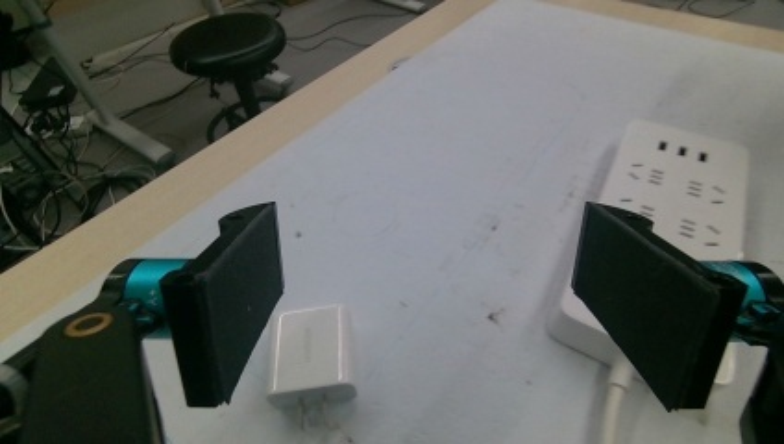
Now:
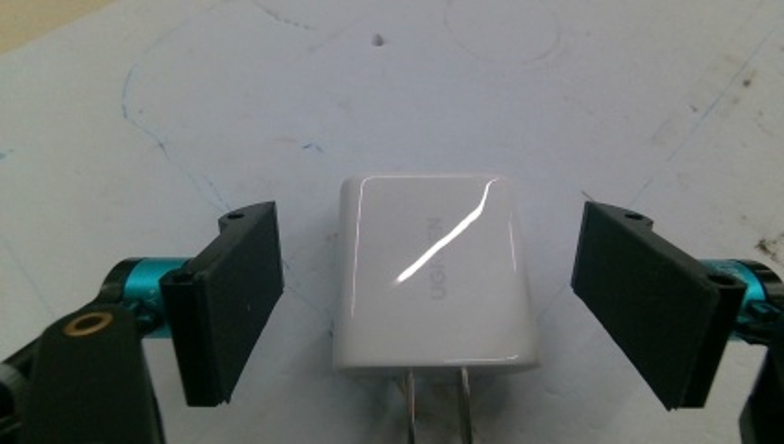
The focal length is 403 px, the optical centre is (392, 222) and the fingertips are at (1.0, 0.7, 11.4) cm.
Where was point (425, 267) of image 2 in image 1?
[303, 350]
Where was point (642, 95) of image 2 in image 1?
[437, 243]
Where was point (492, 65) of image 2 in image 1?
[357, 239]
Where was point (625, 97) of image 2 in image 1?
[427, 246]
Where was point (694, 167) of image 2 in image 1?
[460, 280]
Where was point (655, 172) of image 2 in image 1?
[439, 286]
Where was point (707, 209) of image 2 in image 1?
[464, 302]
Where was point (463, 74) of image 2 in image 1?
[341, 247]
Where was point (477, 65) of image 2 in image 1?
[350, 240]
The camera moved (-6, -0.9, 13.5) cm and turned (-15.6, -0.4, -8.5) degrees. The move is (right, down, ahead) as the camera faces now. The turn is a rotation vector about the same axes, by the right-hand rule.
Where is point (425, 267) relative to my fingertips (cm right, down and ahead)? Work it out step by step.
Match in image 1: (303, 350)
Lens distortion: small
With the camera's turn undone = (303, 350) rotated by (15.6, 0.4, 8.5) degrees = (300, 223)
Disparity in x = 300 - 425 = -125 px
Pixels from centre = 300 - 392 = -92 px
Depth = (focal length * move right - pixels from centre * move ahead) / disparity = (403 * (-6) - (-92) * 13.5) / (-125) = (-2418 - (-1242)) / (-125) = -1176 / (-125) = 9.4 cm
Right of the camera = (x - centre x) * depth / focal length = (425 - 392) * 9.4 / 403 = 0.8 cm
Down from the camera = (y - centre y) * depth / focal length = (267 - 222) * 9.4 / 403 = 1.0 cm
Offset = (right, down, depth) - fingertips = (0.8, 1.0, 9.4) - (1.0, 0.7, 11.4) = (-0.2, 0.3, -2.0) cm
Between the fingers? yes
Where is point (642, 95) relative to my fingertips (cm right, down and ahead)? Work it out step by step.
Match in image 1: (437, 243)
Lens distortion: small
With the camera's turn undone = (437, 243) rotated by (15.6, 0.4, 8.5) degrees = (445, 139)
Disparity in x = 445 - 642 = -197 px
Pixels from centre = 445 - 392 = 53 px
Depth = (focal length * move right - pixels from centre * move ahead) / disparity = (403 * (-6) - 53 * 13.5) / (-197) = (-2418 - 715.5) / (-197) = -3133.5 / (-197) = 15.9 cm
Right of the camera ≈ 10.0 cm
Down from the camera ≈ -5.1 cm
Offset = (right, down, depth) - fingertips = (10.0, -5.1, 15.9) - (1.0, 0.7, 11.4) = (9.0, -5.8, 4.5) cm
Between the fingers? no
